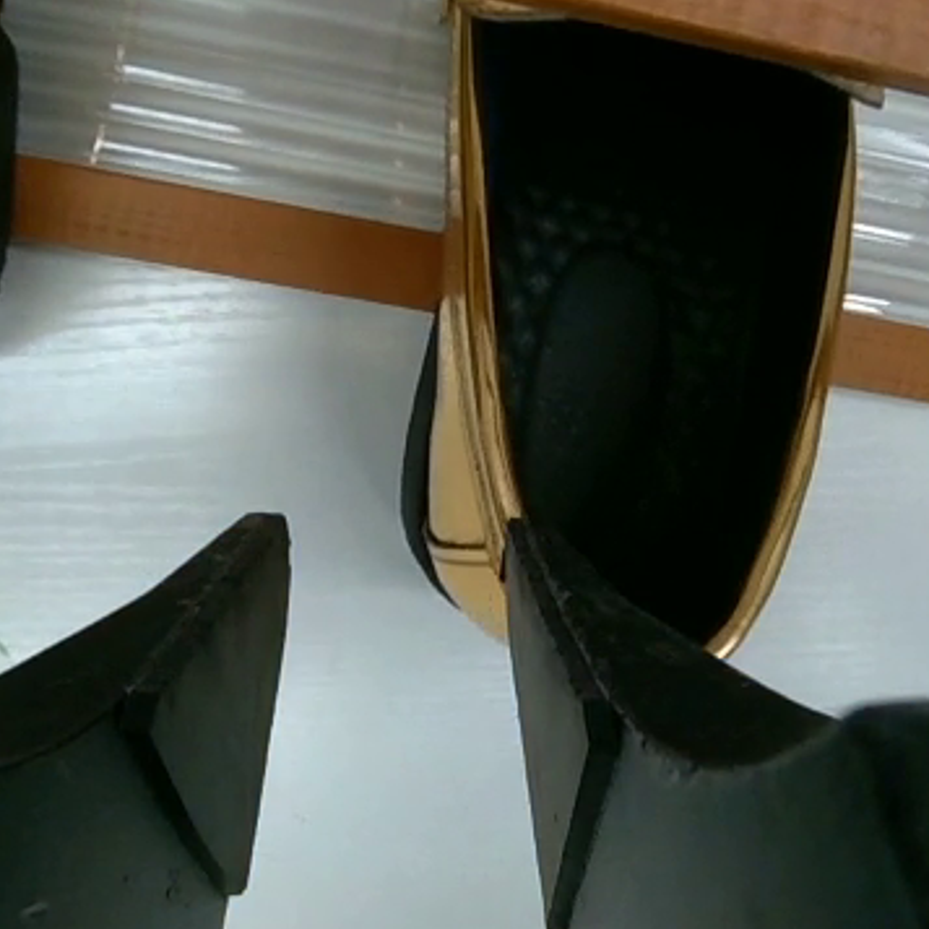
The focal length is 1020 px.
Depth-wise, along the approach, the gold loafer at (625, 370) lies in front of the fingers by 76 millimeters.
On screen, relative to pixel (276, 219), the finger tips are lower.
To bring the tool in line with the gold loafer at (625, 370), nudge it right.
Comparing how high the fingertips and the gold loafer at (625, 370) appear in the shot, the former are lower.
